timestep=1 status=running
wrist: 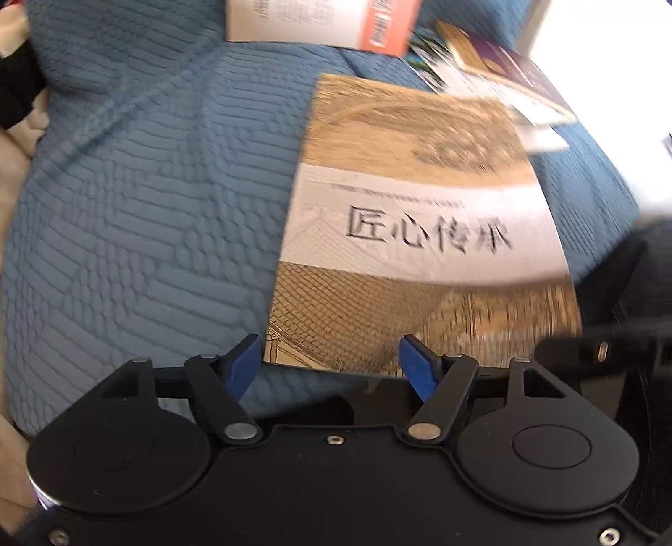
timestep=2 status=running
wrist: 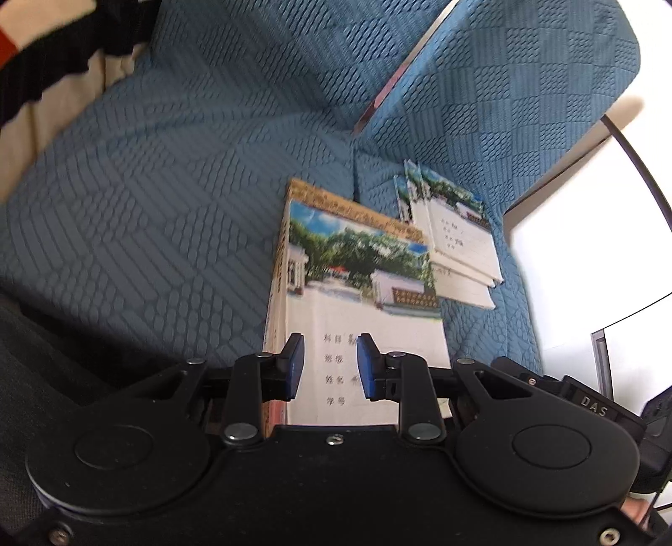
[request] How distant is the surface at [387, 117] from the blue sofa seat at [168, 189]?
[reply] 32.7 centimeters
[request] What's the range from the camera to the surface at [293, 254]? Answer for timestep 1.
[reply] 20.3 centimeters
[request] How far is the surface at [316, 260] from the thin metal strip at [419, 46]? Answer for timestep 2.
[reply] 33.1 centimeters
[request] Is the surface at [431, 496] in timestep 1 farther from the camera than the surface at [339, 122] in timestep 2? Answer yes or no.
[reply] no
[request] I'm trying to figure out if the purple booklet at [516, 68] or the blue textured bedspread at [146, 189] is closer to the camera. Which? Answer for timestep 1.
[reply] the blue textured bedspread
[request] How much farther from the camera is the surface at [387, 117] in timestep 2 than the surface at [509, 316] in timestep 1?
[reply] 23.8 centimeters
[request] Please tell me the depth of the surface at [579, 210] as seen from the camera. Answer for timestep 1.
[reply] 28.4 centimeters
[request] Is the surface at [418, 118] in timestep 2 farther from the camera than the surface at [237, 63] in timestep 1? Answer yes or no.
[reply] yes
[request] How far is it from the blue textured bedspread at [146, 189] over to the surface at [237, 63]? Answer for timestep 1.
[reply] 18.3 centimeters
